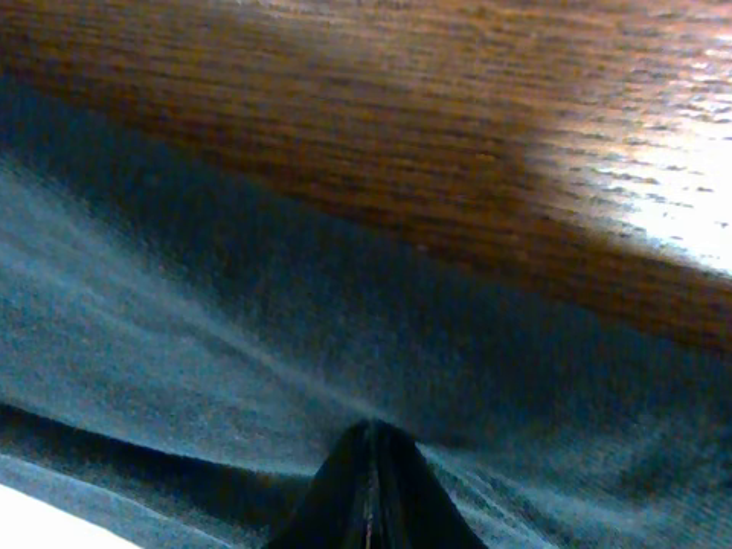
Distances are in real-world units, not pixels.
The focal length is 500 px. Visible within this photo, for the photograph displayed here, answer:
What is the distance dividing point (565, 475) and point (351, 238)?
0.049 meters

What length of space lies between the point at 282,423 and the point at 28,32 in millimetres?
74

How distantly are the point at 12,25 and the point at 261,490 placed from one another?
0.102m

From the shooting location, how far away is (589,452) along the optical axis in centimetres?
7.2

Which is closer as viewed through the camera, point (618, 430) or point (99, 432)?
point (618, 430)

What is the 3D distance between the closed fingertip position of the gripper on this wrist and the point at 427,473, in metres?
0.024

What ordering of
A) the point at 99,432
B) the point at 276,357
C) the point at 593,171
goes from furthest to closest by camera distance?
the point at 99,432
the point at 276,357
the point at 593,171

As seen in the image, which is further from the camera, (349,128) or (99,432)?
(99,432)

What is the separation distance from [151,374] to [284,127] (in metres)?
0.060

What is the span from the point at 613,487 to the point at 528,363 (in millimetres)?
25

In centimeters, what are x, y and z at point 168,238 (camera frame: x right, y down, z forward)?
(-3.0, -0.5, 7.5)

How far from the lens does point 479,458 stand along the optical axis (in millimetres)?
80

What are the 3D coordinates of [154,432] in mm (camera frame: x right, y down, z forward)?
(-47, 35, 111)

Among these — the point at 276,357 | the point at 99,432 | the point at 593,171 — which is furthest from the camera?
the point at 99,432

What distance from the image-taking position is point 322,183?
69 millimetres

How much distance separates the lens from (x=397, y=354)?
2.94 inches

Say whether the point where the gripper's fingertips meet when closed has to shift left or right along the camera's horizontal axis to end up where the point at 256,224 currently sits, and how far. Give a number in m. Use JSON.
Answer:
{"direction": "left", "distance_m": 0.017}

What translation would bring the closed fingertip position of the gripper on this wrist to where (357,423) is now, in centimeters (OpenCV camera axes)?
(-0.3, -0.9, -0.8)

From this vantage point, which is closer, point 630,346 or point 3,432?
point 630,346

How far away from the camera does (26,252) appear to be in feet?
0.285

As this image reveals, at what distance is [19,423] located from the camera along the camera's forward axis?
0.128 metres

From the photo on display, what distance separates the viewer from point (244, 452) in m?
0.105

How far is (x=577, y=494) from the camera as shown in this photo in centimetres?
7.8

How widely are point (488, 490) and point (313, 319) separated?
0.145ft

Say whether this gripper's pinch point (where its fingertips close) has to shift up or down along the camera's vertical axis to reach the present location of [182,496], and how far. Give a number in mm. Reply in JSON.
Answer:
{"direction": "down", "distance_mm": 20}

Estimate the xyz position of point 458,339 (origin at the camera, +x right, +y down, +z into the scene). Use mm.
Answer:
(13, 9, 72)

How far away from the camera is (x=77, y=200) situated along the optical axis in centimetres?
7.5
